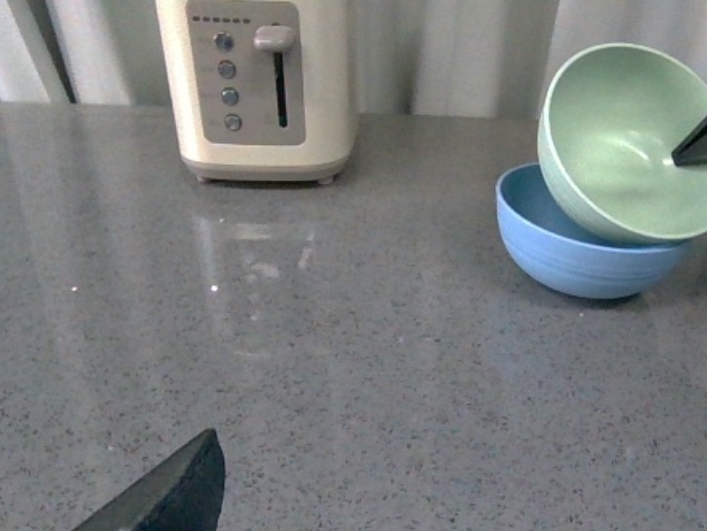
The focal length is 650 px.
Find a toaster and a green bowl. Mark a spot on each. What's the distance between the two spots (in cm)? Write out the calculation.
Toaster: at (252, 10), depth ≈ 47.5 cm
Green bowl: at (622, 104), depth ≈ 44.7 cm
Offset across the image ≈ 27.7 cm
Depth offset = 47.5 - 44.7 = 2.8 cm
Distance = √(offset across the image² + depth offset²) = √(27.7² + 2.8²) = 27.8 cm
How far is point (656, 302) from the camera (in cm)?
43.5
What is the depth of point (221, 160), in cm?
53.8
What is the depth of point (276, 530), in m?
0.264
